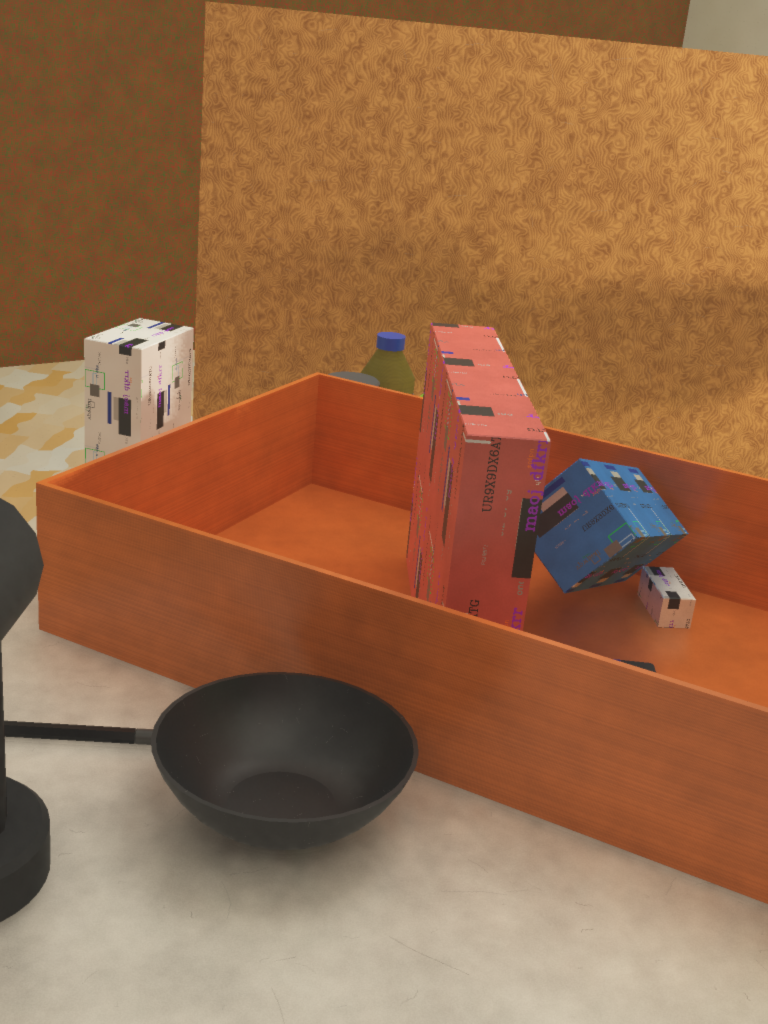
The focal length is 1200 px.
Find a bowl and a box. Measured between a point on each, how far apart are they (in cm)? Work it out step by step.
Bowl: at (283, 757), depth ≈ 77.9 cm
Box: at (475, 479), depth ≈ 75.1 cm
Difference in the image plane ≈ 21.7 cm
Depth difference = 77.9 - 75.1 = 2.8 cm
Straight-line distance = √(difference in the image plane² + depth difference²) = √(21.7² + 2.8²) = 21.9 cm
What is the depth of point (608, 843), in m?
0.734
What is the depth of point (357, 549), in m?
1.098
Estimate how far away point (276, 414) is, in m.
1.143
